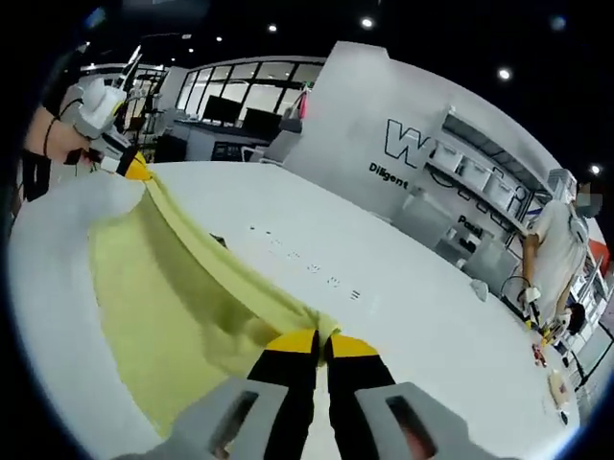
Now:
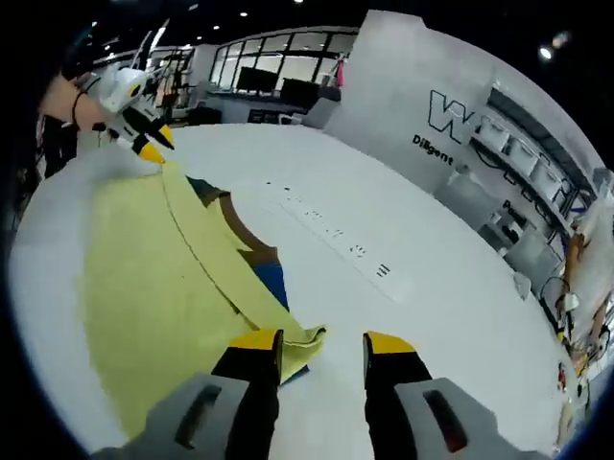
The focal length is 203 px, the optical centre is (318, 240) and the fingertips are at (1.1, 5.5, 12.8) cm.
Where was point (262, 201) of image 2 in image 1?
[250, 246]
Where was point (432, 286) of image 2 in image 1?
[397, 301]
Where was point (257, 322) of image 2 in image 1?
[279, 329]
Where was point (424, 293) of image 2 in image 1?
[391, 308]
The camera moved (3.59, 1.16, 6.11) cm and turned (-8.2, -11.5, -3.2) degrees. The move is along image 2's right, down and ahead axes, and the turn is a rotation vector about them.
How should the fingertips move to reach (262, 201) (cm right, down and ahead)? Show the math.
In image 1: (250, 246)
Lens distortion: small
With the camera's turn undone = (250, 246) rotated by (8.2, 11.5, 3.2) degrees = (293, 215)
Shift in x = 293 - 262 = 31 px
Pixels from centre = 293 - 318 = -25 px
Depth = (focal length * move right - pixels from centre * move ahead) / shift = (203 * 3.59 - (-25) * 6.11) / 31 = (728.77 - (-152.75)) / 31 = 881.52 / 31 = 28.4 cm
Right of the camera ≈ -8.2 cm
Down from the camera ≈ -5.6 cm
Offset = (right, down, depth) - fingertips = (-8.2, -5.6, 28.4) - (1.1, 5.5, 12.8) = (-9.3, -11.1, 15.6) cm
Between the fingers? no
